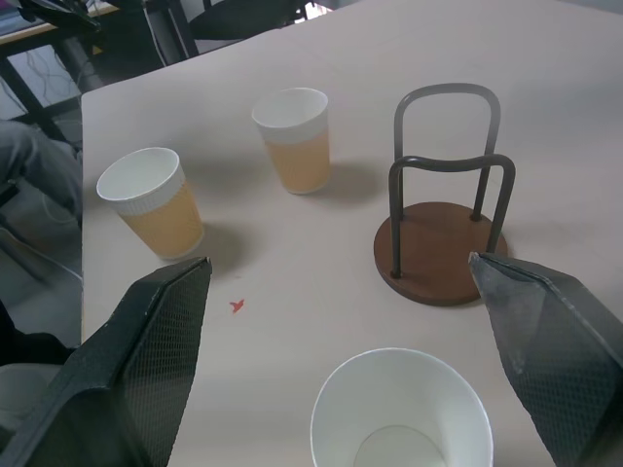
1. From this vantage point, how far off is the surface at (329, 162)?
15.7 in
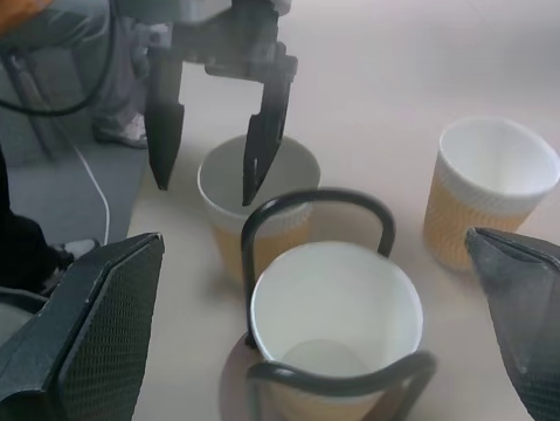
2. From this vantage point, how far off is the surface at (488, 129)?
12.1 in
